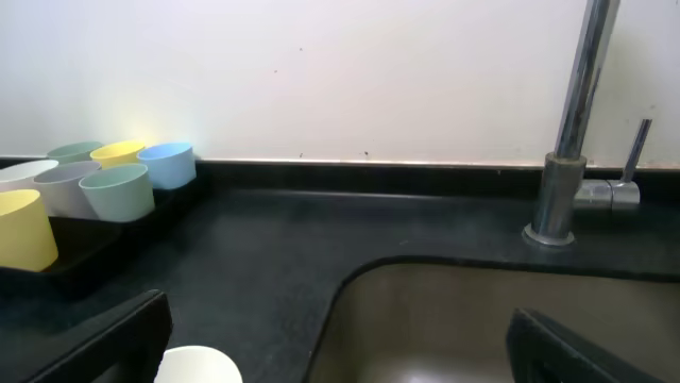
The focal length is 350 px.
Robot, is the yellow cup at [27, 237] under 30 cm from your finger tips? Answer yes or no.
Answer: No.
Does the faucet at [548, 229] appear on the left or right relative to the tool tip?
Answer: Right.
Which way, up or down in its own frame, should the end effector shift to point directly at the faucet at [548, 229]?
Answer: Down.
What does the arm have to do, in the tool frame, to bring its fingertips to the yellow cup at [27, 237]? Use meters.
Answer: 0.343 m left / 0.142 m down / 0.232 m forward.
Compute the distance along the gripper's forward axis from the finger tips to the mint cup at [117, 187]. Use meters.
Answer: About 0.283 m.
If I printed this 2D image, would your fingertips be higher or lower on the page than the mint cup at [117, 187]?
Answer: Lower.
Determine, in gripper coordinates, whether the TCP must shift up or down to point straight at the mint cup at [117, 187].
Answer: Down.
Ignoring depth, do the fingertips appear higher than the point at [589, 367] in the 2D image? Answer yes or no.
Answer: Yes.
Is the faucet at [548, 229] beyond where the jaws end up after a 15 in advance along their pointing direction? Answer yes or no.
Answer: No.
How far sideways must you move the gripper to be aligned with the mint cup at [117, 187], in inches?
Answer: 10.3 in left.
